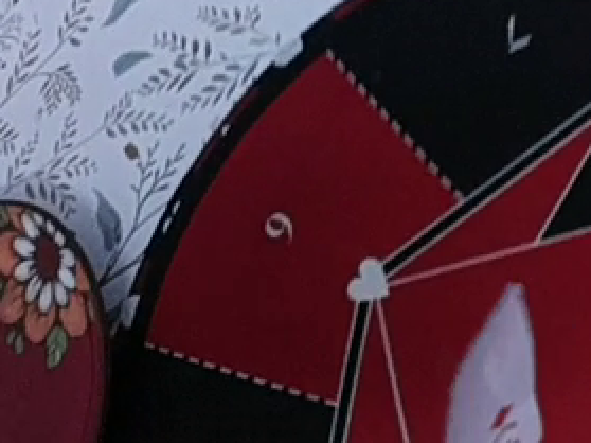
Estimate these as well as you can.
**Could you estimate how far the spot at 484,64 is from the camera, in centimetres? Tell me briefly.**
Depth: 26.5 cm.

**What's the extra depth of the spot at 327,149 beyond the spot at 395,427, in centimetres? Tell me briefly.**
Roughly 3.9 cm.

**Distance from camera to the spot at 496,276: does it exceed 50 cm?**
no

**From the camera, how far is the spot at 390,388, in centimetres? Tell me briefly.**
Somewhere near 24.7 cm.

